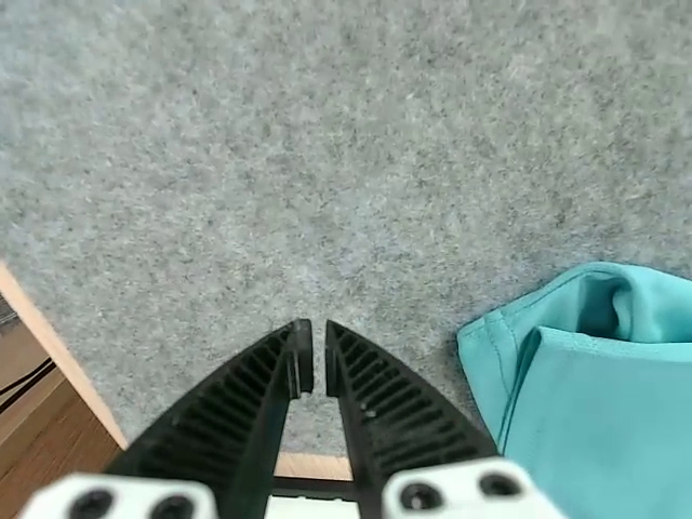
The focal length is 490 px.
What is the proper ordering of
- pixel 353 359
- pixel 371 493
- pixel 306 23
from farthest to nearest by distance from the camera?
1. pixel 306 23
2. pixel 353 359
3. pixel 371 493

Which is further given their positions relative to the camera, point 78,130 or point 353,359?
point 78,130

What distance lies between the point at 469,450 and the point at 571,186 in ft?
0.384

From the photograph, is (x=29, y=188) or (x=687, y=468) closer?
(x=29, y=188)

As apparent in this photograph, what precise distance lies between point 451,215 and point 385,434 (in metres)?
0.099

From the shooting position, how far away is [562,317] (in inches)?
6.85

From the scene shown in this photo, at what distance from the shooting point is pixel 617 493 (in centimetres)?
19.6

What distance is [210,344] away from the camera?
187 mm

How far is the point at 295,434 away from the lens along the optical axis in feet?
0.634

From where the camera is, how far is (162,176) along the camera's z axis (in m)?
0.168

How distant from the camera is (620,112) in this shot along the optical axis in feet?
0.529

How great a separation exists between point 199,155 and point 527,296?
0.125m

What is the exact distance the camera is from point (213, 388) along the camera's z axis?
0.102m

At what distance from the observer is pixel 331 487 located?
198 mm

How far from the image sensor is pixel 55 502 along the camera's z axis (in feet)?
0.228

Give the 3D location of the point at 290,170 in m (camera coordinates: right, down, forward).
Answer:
(-0.015, -0.029, 0.167)

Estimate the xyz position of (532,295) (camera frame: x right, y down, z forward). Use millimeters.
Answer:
(71, 14, 176)

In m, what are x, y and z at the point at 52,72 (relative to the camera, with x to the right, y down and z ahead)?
(-0.090, -0.058, 0.157)

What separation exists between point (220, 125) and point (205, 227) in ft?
0.116

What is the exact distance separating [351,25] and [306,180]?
0.050 meters

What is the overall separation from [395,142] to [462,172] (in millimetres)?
25

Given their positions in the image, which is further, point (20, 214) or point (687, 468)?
point (687, 468)

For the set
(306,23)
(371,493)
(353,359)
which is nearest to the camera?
(371,493)
